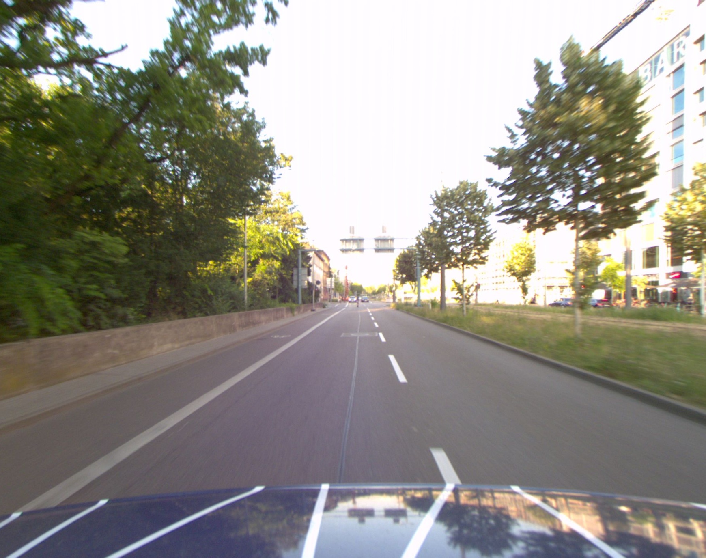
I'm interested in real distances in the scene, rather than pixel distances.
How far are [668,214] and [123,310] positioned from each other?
25.2 metres

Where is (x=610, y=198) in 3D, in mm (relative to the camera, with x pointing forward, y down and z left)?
(9221, -1829, -5924)

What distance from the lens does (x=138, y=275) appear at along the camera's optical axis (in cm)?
1136

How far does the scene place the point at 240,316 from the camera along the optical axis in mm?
15682

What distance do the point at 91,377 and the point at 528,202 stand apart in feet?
35.3

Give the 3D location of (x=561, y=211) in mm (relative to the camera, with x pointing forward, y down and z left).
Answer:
(9904, -1667, -5211)

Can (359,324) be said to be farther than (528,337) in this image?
Yes

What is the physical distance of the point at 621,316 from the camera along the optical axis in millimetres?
22028

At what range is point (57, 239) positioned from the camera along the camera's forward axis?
9.43 m

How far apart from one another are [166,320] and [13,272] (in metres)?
6.47

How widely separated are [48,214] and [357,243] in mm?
27930

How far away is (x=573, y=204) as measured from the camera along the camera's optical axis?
1006 centimetres

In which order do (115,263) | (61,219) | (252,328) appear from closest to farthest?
(115,263), (61,219), (252,328)

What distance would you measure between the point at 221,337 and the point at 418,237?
20.0 metres

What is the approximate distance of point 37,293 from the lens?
6192mm

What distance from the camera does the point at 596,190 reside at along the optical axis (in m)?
10.4

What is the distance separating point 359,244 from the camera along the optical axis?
34.8 metres

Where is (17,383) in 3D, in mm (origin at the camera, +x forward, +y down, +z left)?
(5238, 1614, 5194)

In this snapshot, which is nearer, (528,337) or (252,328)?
(528,337)

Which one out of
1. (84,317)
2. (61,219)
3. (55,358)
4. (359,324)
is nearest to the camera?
(55,358)

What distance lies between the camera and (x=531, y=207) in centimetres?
980

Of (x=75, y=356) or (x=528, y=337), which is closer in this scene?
(x=75, y=356)

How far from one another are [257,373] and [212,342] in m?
5.36
